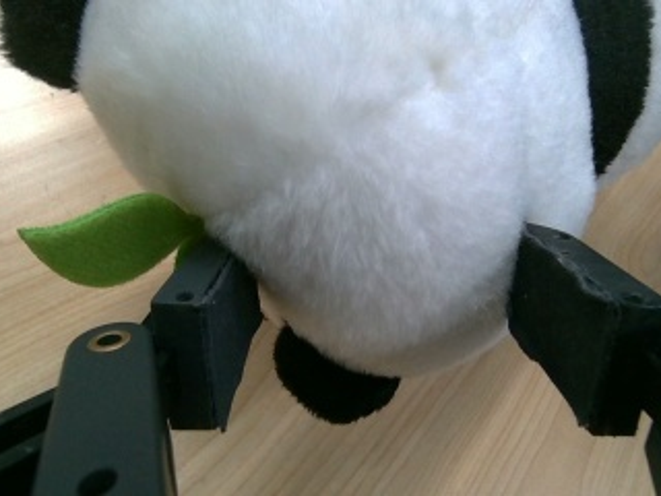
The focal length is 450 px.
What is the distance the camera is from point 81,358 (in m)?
0.07

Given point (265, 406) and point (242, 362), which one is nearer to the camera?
point (242, 362)

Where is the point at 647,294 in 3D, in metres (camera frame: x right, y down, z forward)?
(0.049, 0.007, 0.068)

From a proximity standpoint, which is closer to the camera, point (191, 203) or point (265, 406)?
point (191, 203)

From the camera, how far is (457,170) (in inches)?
3.88

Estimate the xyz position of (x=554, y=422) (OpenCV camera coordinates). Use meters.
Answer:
(0.101, 0.079, 0.199)

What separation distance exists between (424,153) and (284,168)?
3.0 centimetres

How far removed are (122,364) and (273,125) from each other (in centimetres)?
5.2

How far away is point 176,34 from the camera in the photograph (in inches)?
3.33

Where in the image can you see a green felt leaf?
(108,240)

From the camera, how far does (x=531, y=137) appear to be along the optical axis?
4.29 inches

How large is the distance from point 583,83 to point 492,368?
13.6cm

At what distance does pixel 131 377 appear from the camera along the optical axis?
62mm

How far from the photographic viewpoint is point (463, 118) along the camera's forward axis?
0.10 metres

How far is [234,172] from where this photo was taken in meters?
0.10

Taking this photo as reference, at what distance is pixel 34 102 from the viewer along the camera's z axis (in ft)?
0.77

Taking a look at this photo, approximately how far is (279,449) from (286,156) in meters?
0.12

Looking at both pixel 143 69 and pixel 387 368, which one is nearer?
pixel 143 69
